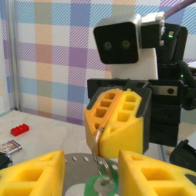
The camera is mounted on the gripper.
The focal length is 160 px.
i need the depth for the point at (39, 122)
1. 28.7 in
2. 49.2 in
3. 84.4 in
1
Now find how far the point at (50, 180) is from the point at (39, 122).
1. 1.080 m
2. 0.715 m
2
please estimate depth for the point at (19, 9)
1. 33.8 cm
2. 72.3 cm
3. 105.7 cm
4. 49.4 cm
2
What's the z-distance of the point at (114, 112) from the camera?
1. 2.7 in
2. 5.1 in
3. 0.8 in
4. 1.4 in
2
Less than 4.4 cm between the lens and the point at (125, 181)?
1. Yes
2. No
2
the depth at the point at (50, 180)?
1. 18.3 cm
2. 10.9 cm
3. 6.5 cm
3
